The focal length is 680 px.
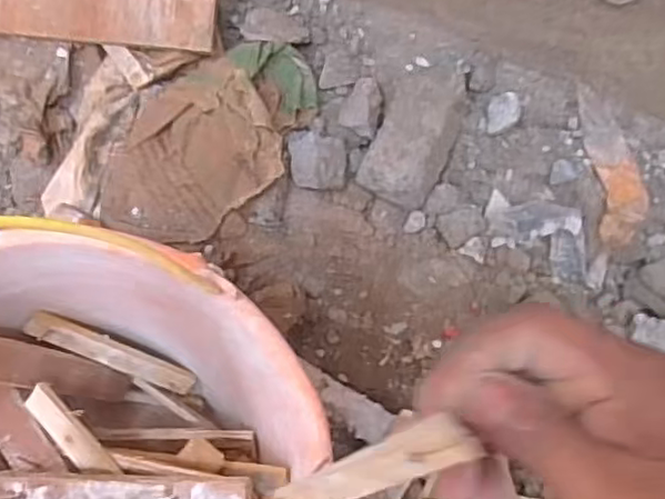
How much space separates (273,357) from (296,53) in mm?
346

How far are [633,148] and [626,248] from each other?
0.304 ft

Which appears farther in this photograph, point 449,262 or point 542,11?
point 449,262

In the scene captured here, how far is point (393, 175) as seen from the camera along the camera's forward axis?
2.117ft

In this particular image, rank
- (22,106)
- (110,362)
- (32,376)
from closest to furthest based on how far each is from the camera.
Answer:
(32,376), (110,362), (22,106)

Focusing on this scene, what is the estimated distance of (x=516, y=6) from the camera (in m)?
0.62

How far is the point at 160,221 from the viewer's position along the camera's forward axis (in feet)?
2.14

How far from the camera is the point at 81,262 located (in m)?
0.47

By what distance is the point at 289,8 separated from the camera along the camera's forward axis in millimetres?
698

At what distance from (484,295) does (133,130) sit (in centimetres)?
37.7

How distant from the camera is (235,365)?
1.670ft

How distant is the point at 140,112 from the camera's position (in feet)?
2.19

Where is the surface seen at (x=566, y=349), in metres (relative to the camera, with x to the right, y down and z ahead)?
(0.075, 0.033, 0.223)

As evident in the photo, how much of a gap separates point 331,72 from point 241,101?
0.09 metres

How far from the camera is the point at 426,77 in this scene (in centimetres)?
65.2

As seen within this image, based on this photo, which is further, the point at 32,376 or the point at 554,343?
the point at 32,376

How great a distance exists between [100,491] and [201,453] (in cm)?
7.3

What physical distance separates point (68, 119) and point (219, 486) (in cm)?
42.0

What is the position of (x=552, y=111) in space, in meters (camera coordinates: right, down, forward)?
(0.202, -0.125, 0.669)

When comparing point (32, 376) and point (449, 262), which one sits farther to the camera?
point (449, 262)

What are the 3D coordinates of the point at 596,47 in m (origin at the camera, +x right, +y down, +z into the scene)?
(0.221, -0.168, 0.616)

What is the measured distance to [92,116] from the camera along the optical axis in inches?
25.59

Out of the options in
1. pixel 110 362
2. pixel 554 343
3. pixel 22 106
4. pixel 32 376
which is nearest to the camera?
pixel 554 343
